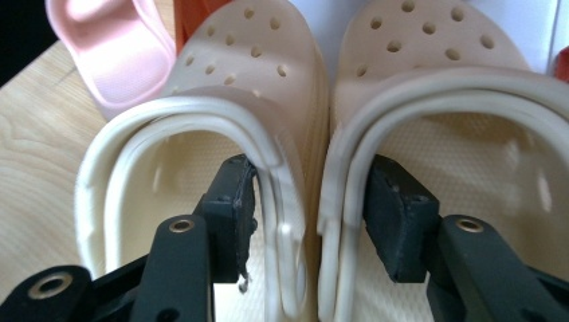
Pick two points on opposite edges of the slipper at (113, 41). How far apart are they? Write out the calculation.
Actual size ≈ 8.9 cm
Opposite edges: (76, 61), (159, 18)
Apparent size = √((159 - 76)² + (61 - 18)²) = 93 px
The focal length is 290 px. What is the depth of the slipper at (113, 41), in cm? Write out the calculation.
Depth = focal length × actual size / apparent size = 290 × 8.9 / 93 = 27.8 cm
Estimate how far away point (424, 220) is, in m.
0.071
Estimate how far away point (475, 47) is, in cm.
11.7
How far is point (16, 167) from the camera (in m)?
0.264
